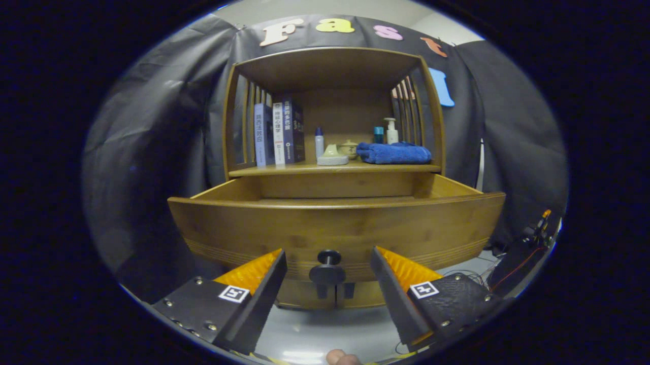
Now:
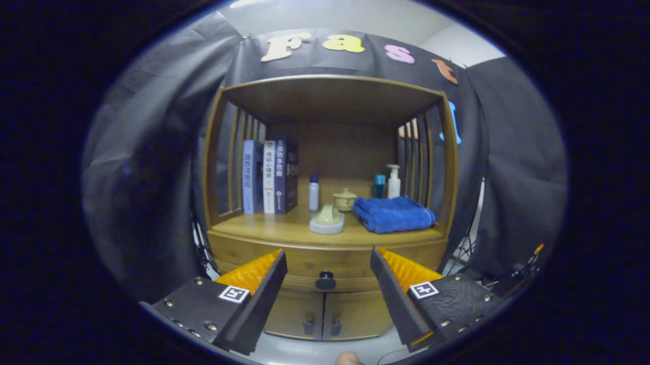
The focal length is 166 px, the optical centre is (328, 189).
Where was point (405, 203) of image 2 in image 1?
[403, 144]
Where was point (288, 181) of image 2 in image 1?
[295, 135]
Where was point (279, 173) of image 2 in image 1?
[287, 127]
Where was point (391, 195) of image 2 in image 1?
[390, 142]
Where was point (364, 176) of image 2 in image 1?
[364, 131]
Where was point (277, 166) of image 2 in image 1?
[285, 122]
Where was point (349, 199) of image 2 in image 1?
[351, 147]
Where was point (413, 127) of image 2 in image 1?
[402, 87]
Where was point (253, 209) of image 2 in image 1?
[265, 161]
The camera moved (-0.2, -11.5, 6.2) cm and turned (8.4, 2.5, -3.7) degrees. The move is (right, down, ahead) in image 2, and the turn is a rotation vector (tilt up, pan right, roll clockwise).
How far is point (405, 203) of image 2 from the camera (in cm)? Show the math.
Same point in image 1: (403, 144)
Lens distortion: too large to triangulate
Depth ≈ 43.2 cm
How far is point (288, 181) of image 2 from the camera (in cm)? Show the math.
Same point in image 1: (295, 135)
Lens distortion: too large to triangulate
Depth ≈ 52.1 cm
